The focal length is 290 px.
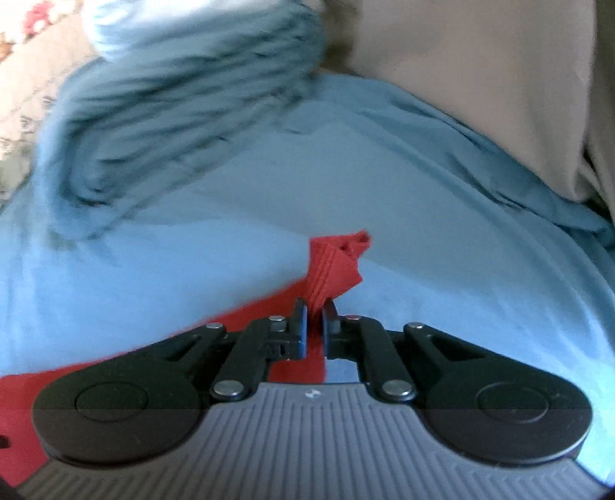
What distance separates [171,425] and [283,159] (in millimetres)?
266

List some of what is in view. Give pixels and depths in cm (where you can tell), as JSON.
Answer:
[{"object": "white pillow", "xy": [161, 19]}, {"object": "sleeve", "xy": [280, 304]}, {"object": "beige curtain", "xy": [480, 77]}, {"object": "folded blue duvet", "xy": [184, 115], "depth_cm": 25.7}]

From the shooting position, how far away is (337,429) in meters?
0.048

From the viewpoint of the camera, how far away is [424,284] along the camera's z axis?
0.169 meters

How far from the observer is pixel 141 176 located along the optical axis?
0.256 metres

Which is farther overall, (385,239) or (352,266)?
(385,239)

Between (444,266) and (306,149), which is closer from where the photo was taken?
(444,266)

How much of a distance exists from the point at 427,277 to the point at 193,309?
15.5 centimetres

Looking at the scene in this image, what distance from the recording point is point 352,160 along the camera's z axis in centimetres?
25.8

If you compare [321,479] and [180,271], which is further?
[180,271]

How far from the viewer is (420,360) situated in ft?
0.239

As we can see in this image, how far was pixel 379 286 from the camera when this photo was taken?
0.574 ft

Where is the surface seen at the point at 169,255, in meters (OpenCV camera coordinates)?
(-0.120, 0.002, 0.217)

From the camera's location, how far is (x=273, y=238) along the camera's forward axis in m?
0.211

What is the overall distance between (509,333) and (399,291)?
0.077 m

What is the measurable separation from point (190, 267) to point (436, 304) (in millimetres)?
175

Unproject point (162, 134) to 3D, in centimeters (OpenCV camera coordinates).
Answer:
(-15.8, -12.4, 25.1)

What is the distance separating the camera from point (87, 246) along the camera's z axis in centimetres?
24.3
